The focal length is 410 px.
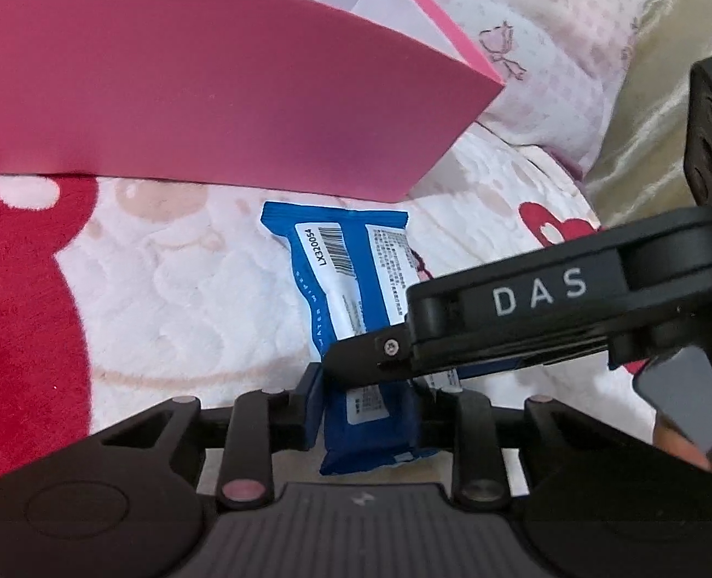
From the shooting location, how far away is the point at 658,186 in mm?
650

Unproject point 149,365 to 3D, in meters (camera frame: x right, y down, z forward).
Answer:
(-0.079, 0.030, 0.142)

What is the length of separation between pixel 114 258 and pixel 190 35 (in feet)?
0.322

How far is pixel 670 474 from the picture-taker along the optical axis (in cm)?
5.4

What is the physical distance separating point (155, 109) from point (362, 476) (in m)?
0.176

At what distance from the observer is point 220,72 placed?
142 mm

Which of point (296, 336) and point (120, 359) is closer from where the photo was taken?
point (120, 359)

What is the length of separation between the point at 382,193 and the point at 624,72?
1.534 ft

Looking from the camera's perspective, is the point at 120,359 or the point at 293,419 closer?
the point at 293,419

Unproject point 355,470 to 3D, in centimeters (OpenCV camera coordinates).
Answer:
(0.0, 7.1, 14.9)

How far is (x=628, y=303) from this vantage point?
6.7 centimetres

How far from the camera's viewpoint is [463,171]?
1.109 ft

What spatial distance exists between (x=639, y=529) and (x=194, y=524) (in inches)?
2.70

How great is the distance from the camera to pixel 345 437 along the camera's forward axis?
14.9 cm

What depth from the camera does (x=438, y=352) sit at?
0.088 m

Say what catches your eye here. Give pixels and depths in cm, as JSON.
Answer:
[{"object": "pink box", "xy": [191, 92], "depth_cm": 14.6}]

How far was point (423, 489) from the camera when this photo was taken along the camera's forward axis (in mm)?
63

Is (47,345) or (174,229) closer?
(47,345)
